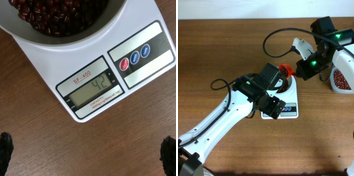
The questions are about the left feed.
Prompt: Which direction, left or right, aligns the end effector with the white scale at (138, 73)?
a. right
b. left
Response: a.

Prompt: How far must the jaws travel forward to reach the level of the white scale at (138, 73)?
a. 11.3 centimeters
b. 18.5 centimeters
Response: a.

